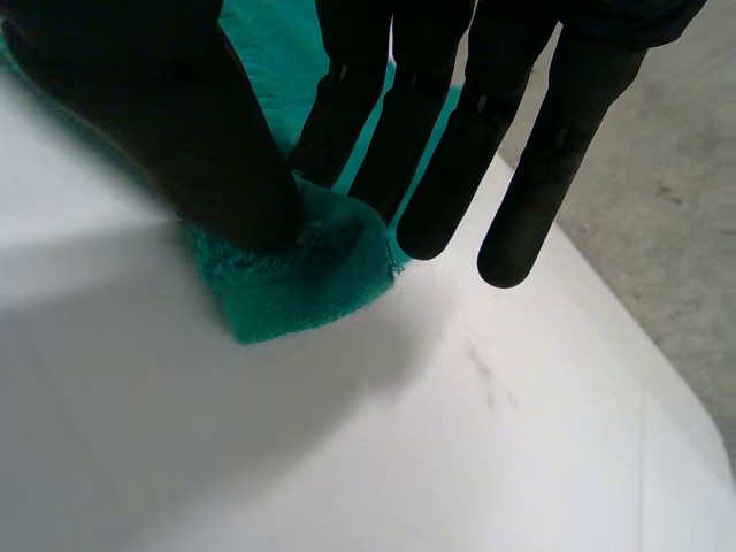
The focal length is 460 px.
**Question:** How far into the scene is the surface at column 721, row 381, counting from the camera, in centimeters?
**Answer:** About 50.2cm

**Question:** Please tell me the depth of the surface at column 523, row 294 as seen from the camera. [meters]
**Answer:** About 0.303m

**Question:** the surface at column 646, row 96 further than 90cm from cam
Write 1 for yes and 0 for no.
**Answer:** 0

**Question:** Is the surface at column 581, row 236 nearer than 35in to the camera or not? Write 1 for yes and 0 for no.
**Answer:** 1

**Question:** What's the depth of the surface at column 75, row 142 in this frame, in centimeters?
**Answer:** About 13.0cm

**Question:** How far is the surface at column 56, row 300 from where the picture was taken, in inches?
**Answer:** About 4.1in

